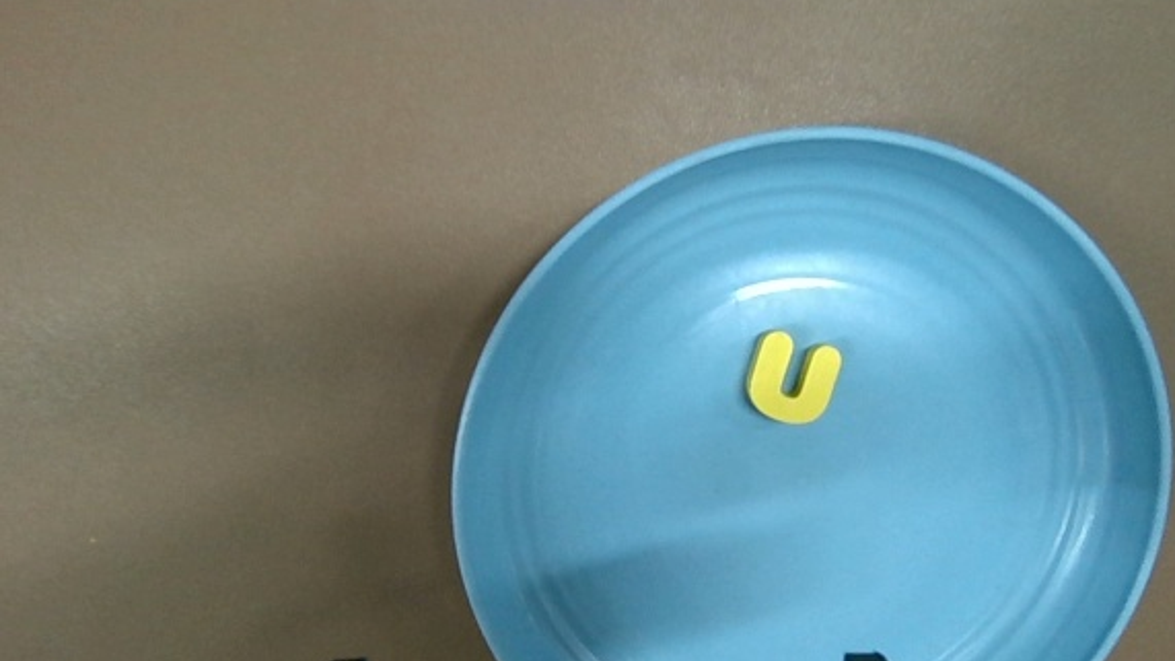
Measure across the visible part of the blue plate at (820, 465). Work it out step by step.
Actual size: about 19.5 cm
Edge pixels: (472, 609), (1148, 331)
Apparent size = sqrt((1148 - 472)^2 + (609 - 331)^2) = 731 px
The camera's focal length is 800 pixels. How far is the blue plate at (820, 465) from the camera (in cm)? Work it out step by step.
Distance = focal length * actual size / apparent size = 800 * 19.5 / 731 = 21.3 cm
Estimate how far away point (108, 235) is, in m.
0.215
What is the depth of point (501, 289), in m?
0.224
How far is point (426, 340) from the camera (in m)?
0.226
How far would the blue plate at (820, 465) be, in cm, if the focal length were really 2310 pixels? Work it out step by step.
Distance = focal length * actual size / apparent size = 2310 * 19.5 / 731 = 61.6 cm
